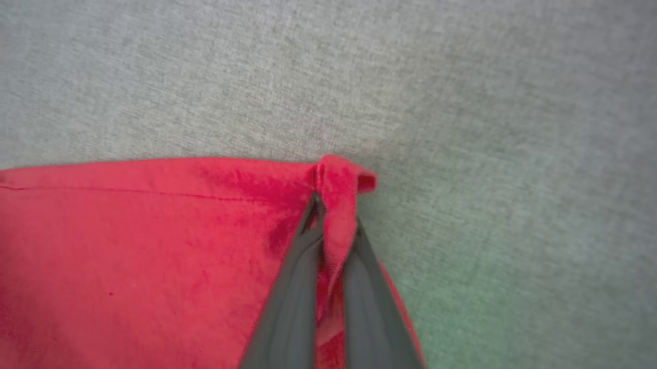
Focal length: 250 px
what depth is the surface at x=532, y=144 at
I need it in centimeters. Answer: about 6.8 cm
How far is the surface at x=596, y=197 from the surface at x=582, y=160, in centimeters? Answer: about 1.1 cm
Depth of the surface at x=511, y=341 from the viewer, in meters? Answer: about 0.076 m
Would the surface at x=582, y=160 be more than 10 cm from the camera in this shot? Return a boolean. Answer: false
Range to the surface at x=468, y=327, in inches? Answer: about 3.1 in
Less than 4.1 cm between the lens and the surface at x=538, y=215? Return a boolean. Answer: false
